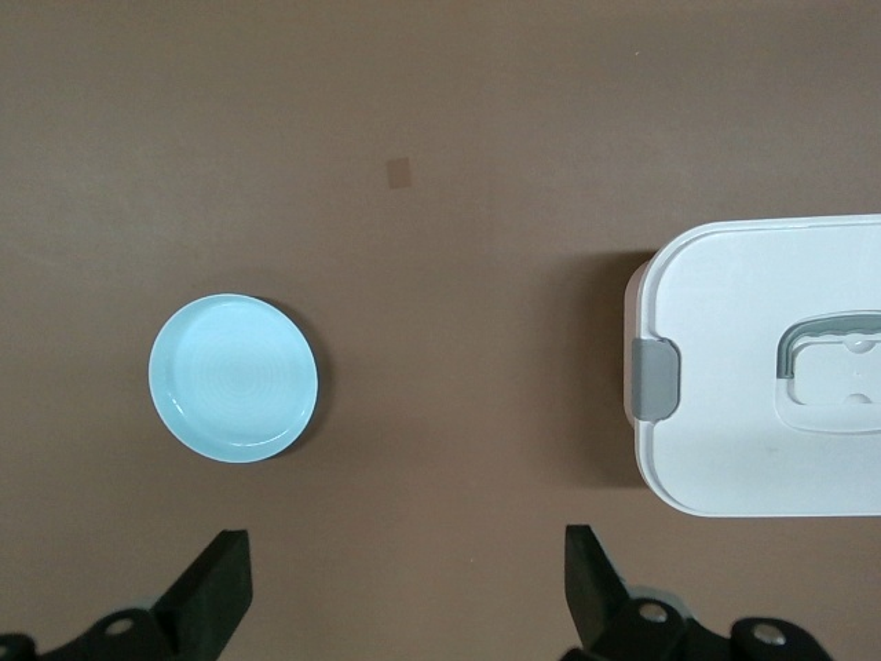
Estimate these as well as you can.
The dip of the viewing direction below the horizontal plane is 82°.
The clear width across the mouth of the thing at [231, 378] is 170 mm.
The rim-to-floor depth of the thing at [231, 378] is 13 mm.
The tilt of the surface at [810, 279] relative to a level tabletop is 3°.
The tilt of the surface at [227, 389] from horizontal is 2°.
